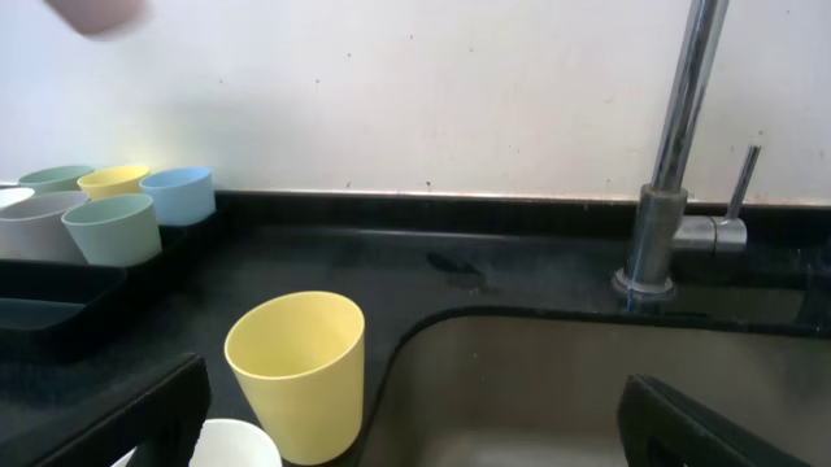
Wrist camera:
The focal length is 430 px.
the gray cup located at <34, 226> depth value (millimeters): 403
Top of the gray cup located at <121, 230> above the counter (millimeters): 90
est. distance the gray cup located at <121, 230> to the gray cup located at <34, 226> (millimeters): 87
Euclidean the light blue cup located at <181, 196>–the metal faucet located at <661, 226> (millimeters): 490
